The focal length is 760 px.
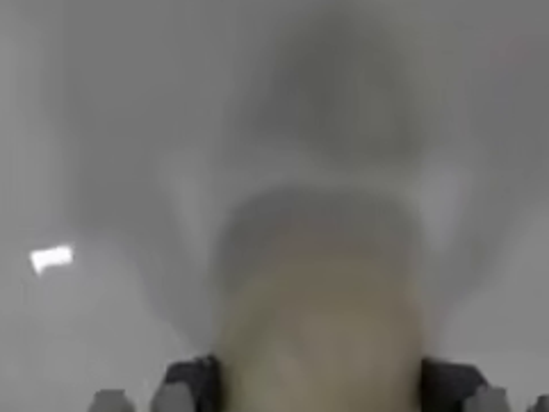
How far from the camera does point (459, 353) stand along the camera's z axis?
243mm

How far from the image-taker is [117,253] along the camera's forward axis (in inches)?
8.81

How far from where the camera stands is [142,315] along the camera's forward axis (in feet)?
0.747

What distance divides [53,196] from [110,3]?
0.057 metres

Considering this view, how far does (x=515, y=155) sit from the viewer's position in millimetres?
236

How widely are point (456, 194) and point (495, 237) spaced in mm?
19

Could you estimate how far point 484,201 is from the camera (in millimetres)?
237

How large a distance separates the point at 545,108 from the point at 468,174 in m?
0.032

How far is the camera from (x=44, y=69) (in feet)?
0.696

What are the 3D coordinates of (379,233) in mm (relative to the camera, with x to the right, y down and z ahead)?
(32, 8, 233)

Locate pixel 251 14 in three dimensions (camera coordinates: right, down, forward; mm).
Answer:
(-6, -55, 219)

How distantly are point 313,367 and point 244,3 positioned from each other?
0.357 feet

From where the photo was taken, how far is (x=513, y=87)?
0.232 m

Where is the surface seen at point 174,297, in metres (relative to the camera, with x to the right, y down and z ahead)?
(-0.030, 0.027, 0.228)

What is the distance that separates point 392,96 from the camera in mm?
229

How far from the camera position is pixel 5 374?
0.734 ft

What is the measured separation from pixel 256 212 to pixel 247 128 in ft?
0.083

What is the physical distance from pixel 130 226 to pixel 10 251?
35 mm
